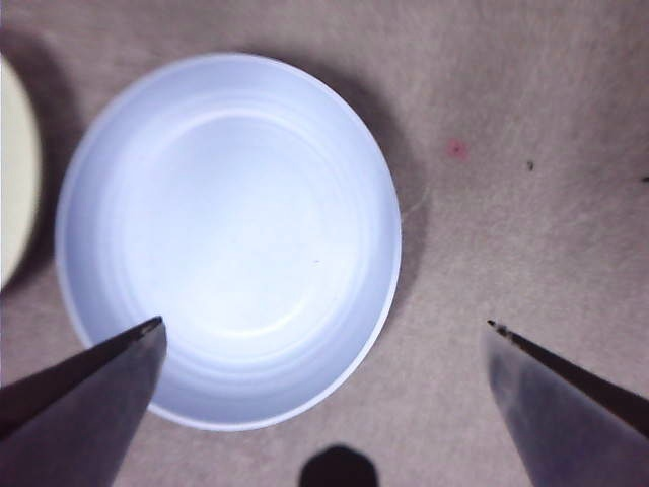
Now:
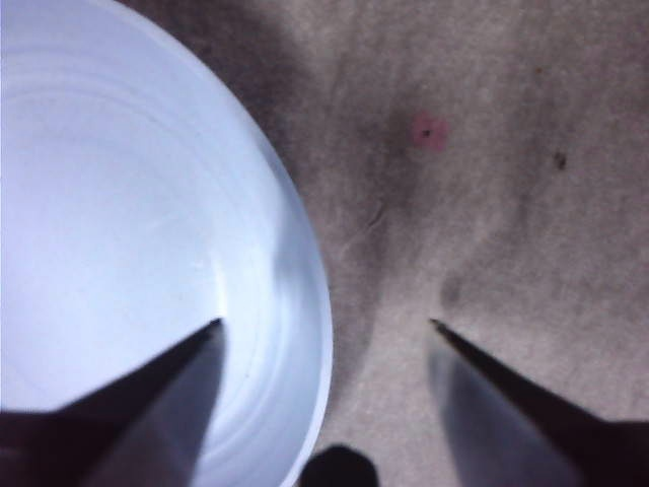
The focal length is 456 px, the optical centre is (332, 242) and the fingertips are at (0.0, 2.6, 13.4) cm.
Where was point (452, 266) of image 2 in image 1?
[469, 225]
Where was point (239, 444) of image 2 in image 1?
[324, 348]
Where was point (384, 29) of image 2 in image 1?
[435, 97]
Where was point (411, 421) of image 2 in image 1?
[441, 331]
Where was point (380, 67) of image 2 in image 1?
[432, 115]
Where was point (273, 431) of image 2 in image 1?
[348, 336]
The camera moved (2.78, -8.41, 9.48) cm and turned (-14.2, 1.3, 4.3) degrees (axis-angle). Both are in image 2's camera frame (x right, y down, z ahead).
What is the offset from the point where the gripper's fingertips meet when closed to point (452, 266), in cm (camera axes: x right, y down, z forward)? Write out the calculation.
In image 1: (469, 225)
Lens distortion: small
Without the rotation = (469, 225) rotated by (14.2, -1.3, -4.3) degrees = (457, 98)
Shift in y = 98 − 266 = -168 px
Pixels from centre = 98 − 242 = -144 px
Depth = (focal length × move down − pixels from centre × move ahead) ÷ shift = (456 × (-8.41) − (-144) × 9.48) ÷ (-168) = (-3834.96 − (-1365.12)) ÷ (-168) = -2469.84 ÷ (-168) = 14.7 cm
Right of the camera = (x − centre x) × depth ÷ focal length = (452 − 332) × 14.7 ÷ 456 = 3.9 cm
Down from the camera = (y − centre y) × depth ÷ focal length = (266 − 242) × 14.7 ÷ 456 = 0.8 cm
Offset = (right, down, depth) − fingertips = (3.9, 0.8, 14.7) − (0.0, 2.6, 13.4) = (3.9, -1.8, 1.3) cm
Between the fingers? no
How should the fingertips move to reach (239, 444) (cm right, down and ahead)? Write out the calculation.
In image 1: (324, 348)
Lens distortion: small
Without the rotation = (324, 348) rotated by (14.2, -1.3, -4.3) degrees = (318, 234)
Shift in y = 234 − 444 = -210 px
Pixels from centre = 234 − 242 = -8 px
Depth = (focal length × move down − pixels from centre × move ahead) ÷ shift = (456 × (-8.41) − (-8) × 9.48) ÷ (-210) = (-3834.96 − (-75.84)) ÷ (-210) = -3759.12 ÷ (-210) = 17.9 cm
Right of the camera = (x − centre x) × depth ÷ focal length = (239 − 332) × 17.9 ÷ 456 = -3.7 cm
Down from the camera = (y − centre y) × depth ÷ focal length = (444 − 242) × 17.9 ÷ 456 = 7.9 cm
Offset = (right, down, depth) − fingertips = (-3.7, 7.9, 17.9) − (0.0, 2.6, 13.4) = (-3.7, 5.3, 4.5) cm
Between the fingers? no
